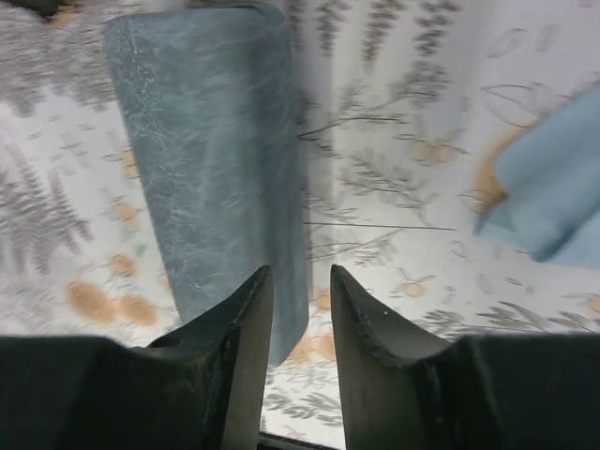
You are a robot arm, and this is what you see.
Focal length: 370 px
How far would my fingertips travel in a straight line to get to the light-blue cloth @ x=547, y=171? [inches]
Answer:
Roughly 4.3 in
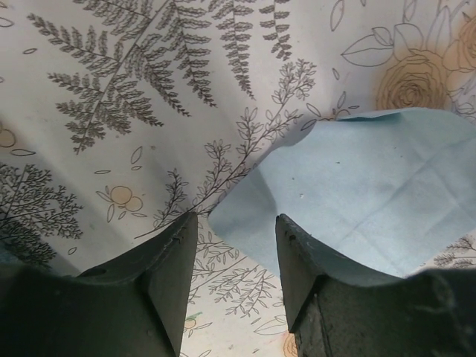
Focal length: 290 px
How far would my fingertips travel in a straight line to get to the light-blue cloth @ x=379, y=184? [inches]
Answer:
Roughly 3.3 in
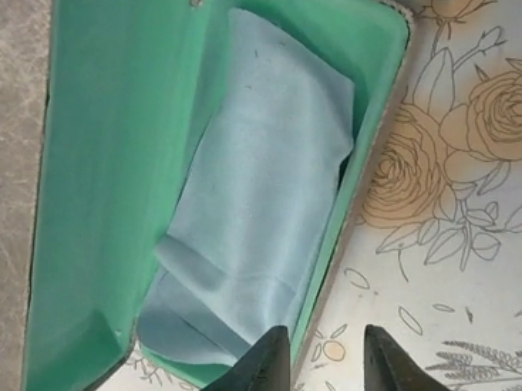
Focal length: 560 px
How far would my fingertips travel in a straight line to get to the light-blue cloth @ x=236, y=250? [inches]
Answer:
Roughly 2.7 in
